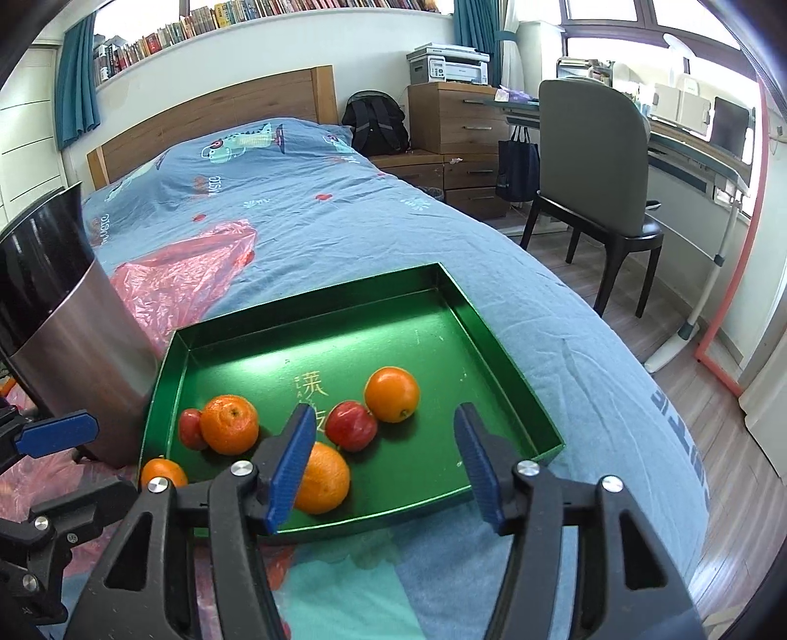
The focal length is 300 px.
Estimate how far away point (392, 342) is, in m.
0.27
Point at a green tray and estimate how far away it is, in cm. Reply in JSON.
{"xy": [313, 347], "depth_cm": 27.6}
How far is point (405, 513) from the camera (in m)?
0.14
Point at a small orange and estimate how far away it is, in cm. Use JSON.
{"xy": [323, 490], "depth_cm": 15.0}
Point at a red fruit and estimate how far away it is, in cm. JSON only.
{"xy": [350, 427], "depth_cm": 18.4}
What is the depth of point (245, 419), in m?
0.20
